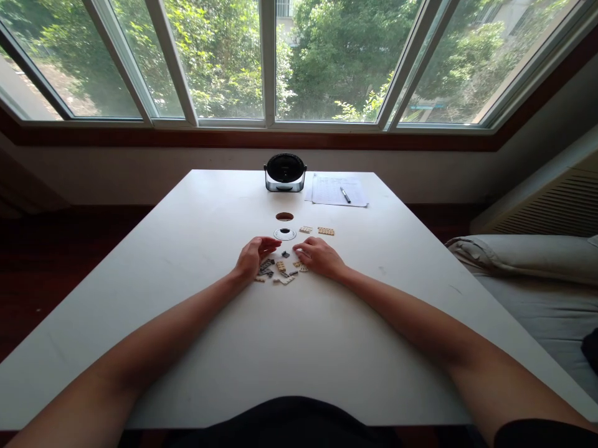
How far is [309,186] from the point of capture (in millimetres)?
835

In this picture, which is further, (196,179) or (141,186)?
(141,186)

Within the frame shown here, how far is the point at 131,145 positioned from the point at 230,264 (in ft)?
5.02

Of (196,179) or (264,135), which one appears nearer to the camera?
(196,179)

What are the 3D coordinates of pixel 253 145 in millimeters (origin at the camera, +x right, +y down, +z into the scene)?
(-329, -746, 1364)

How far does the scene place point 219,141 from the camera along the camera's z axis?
4.249 ft

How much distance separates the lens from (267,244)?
0.48 meters

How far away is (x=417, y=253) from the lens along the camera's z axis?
562mm

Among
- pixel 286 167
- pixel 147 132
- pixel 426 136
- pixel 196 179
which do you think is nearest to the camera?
pixel 286 167

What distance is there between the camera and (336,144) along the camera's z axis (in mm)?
1403

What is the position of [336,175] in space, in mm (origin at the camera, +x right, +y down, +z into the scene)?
(174, -311, 944)

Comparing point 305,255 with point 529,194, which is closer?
point 305,255

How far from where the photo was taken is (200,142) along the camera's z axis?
4.218 ft

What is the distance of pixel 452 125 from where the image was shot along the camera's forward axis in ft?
4.63

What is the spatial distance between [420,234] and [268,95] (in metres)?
1.19

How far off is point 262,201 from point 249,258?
40.5 cm

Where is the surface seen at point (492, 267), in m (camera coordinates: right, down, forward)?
(0.899, 0.272, 0.984)

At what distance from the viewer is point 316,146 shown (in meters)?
1.42

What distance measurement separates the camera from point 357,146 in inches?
56.89

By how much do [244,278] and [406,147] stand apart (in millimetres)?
1681

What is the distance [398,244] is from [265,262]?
387 mm

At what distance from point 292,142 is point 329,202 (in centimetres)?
91.1

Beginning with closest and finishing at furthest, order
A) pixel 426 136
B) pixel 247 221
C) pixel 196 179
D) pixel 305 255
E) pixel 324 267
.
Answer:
pixel 324 267 < pixel 305 255 < pixel 247 221 < pixel 196 179 < pixel 426 136
